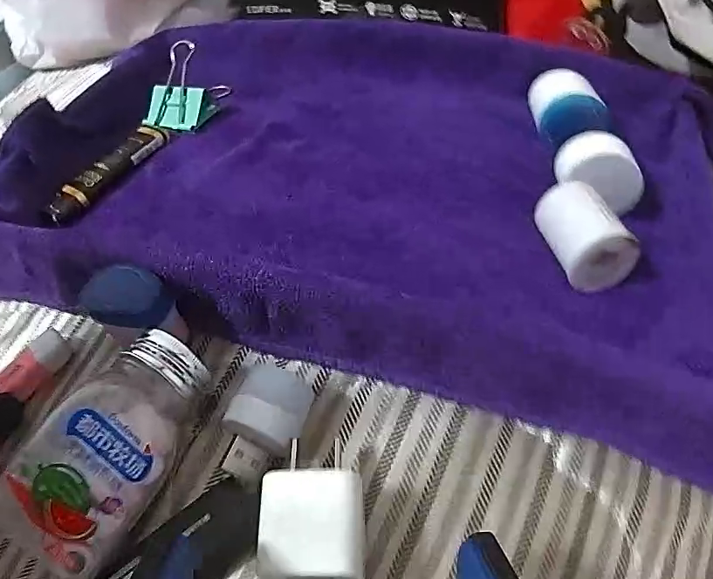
Find the depth of the white charger at 311,534. Use centimeters.
12.0 cm
Could you work out the distance between the point at 375,309 and the white charger at 311,534 (centimeters)?
6.3 cm
For this image, determine the depth of the point at 85,568. Use centimeters.
12.1 cm
Depth to the point at 368,490, please. Use centimeters.
15.1 cm
